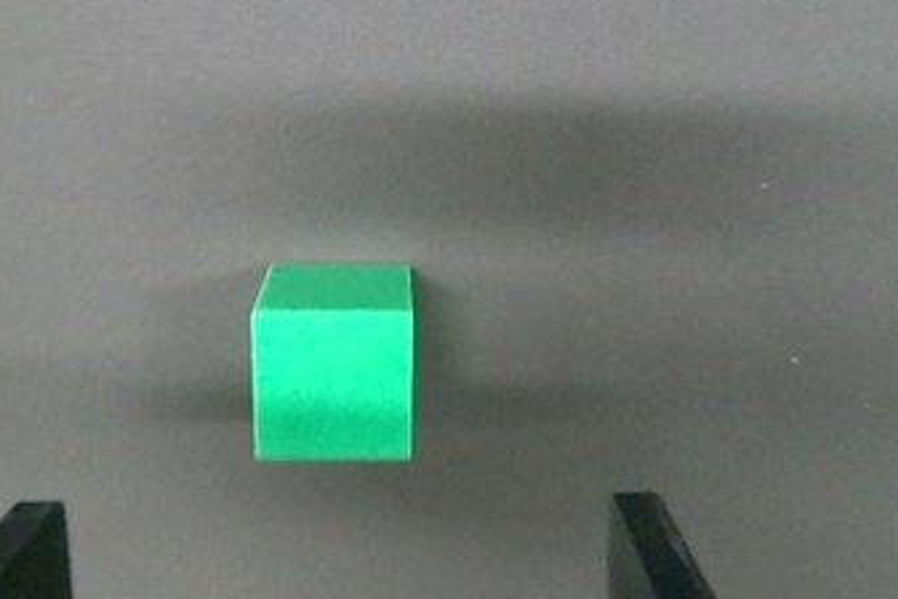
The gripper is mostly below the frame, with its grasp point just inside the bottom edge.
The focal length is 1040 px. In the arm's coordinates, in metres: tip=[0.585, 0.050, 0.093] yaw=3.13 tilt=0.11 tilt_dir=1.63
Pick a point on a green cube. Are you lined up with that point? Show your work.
Green cube: at (331, 320)
Spot straight below the gripper: (357, 427)
Error right in the image ≈ -0.004 m
Error up in the image ≈ 0.024 m
Image right, in the arm's axes = (cos(yaw), sin(yaw)) = (cos(3.13), sin(3.13)) = (-1.000, 0.012)
Image up, in the arm's axes = (-sin(yaw), cos(yaw)) = (-0.012, -1.000)
Move = error right · image right + error up · image up = -0.004 · (-1.000, 0.012) + 0.024 · (-0.012, -1.000) = (0.004, -0.024) m
New position = tip + move = (0.585, 0.050) + (0.004, -0.024) = (0.589, 0.026) m
Length of the move = √(0.004² + (-0.024)²) = 0.024 m
Lined up (within 0.02 m)? 0.024 ≥ 0.02, so no
